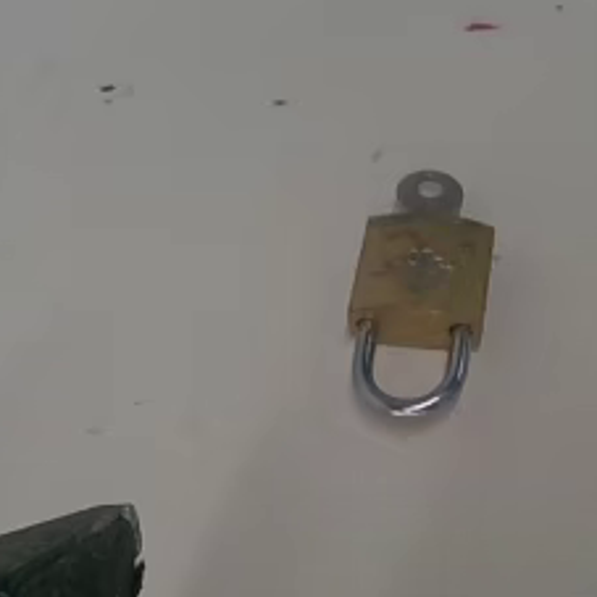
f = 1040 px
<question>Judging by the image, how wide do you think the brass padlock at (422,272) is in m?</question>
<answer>0.024 meters</answer>
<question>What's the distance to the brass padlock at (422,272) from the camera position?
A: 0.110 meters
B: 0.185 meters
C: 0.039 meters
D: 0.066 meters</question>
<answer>B</answer>
